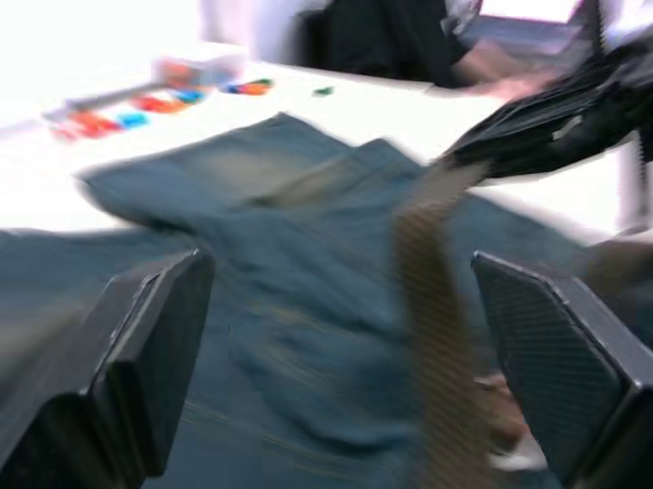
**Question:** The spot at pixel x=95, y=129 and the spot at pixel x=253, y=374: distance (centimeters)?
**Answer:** Approximately 45.4 cm

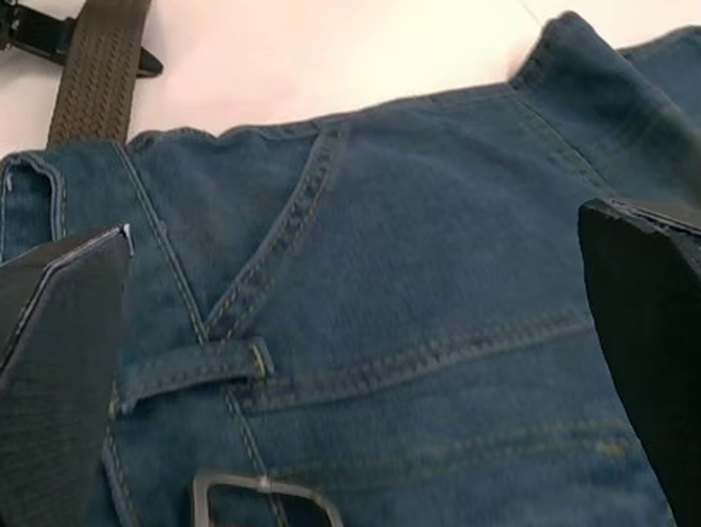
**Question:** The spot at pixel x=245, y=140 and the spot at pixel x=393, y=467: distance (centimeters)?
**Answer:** Approximately 16.6 cm

